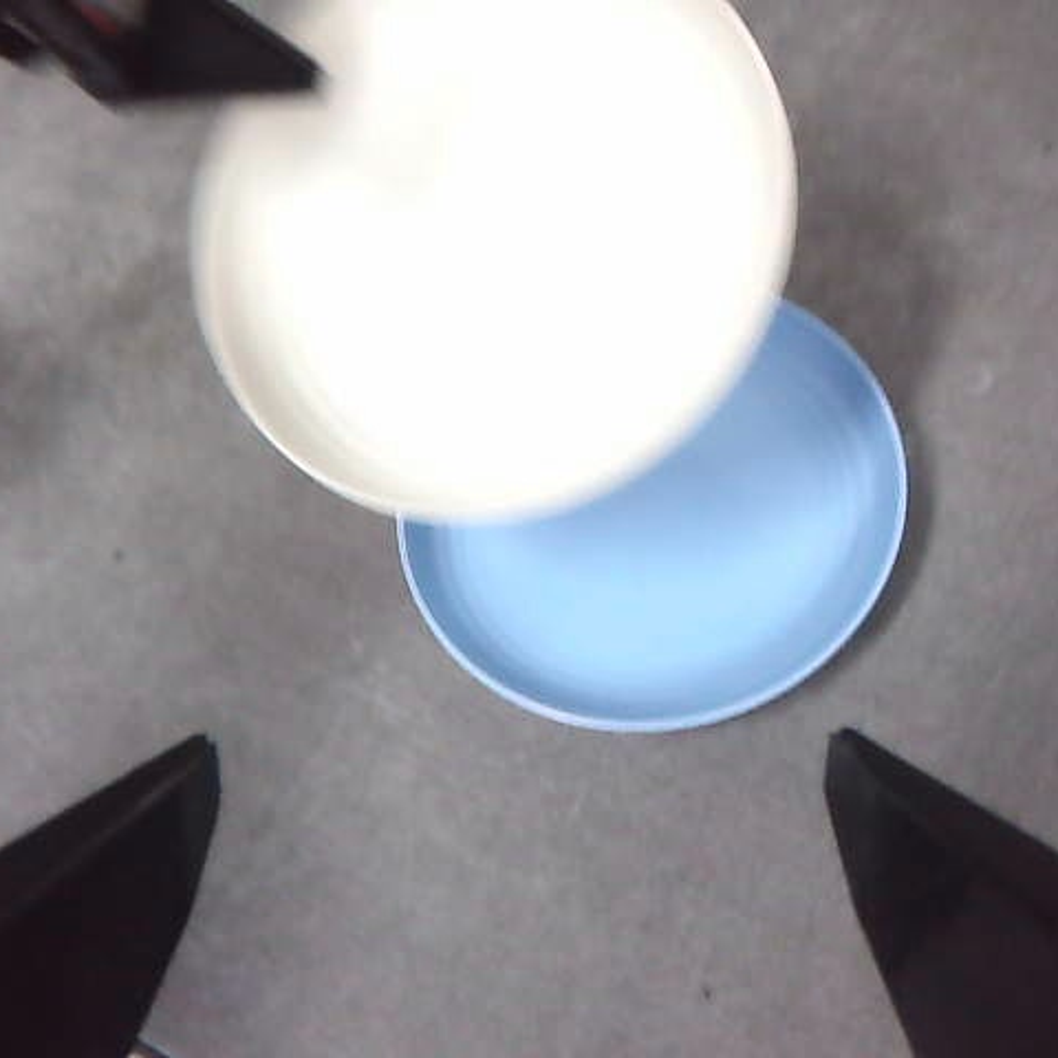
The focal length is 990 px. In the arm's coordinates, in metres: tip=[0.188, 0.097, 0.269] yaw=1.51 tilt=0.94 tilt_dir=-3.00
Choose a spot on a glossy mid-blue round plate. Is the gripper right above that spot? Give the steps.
Glossy mid-blue round plate: at (682, 578)
Going straight down, the gripper lands at: (717, 990)
Offset right in the picture ≈ 0.002 m
Offset up in the picture ≈ 0.147 m
Picture right, in the arm's axes = (cos(yaw), sin(yaw)) = (cos(1.51), sin(1.51)) = (0.061, 0.998)
Picture up, in the arm's axes = (-sin(yaw), cos(yaw)) = (-0.998, 0.061)
Move = offset right × picture right + offset up × picture up = 0.002 × (0.061, 0.998) + 0.147 × (-0.998, 0.061) = (-0.147, 0.011) m
New position = tip + move = (0.188, 0.097) + (-0.147, 0.011) = (0.041, 0.108) m
Distance to move = √((-0.147)² + 0.011²) = 0.147 m
Lined up (within 0.02 m)? 0.147 ≥ 0.02, so no
